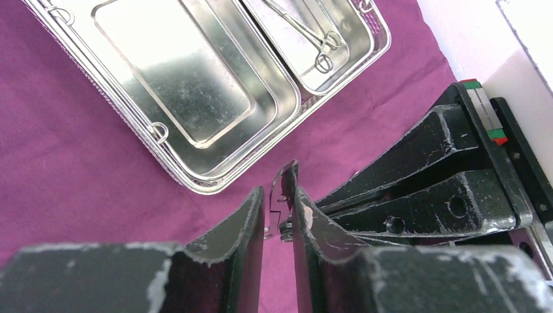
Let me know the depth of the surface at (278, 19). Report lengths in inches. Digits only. 14.9
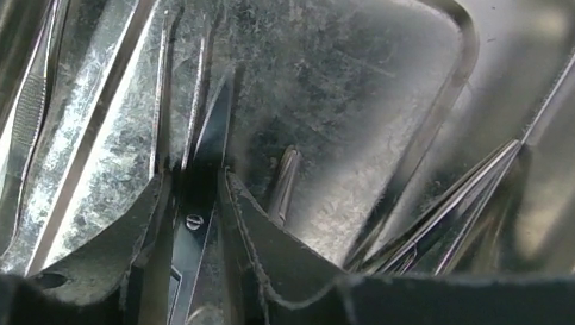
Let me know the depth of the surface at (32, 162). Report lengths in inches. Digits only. 6.1
